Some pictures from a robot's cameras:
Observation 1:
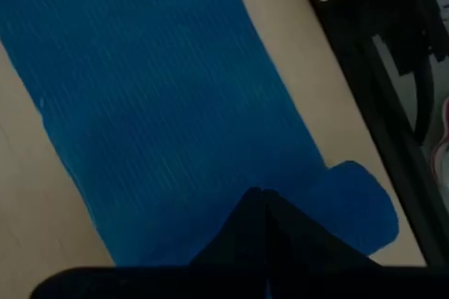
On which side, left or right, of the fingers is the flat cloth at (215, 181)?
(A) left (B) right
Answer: (A) left
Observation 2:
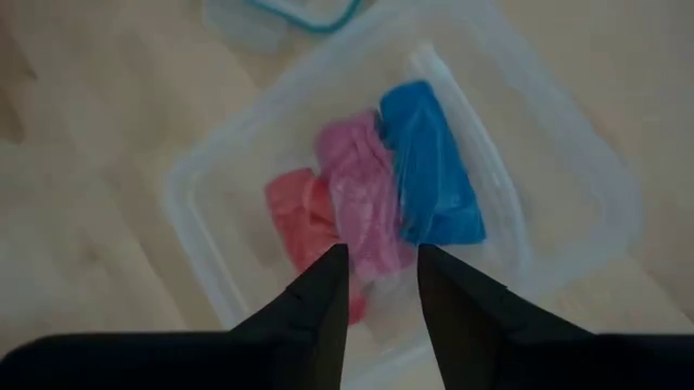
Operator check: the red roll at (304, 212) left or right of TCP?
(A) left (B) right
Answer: (A) left
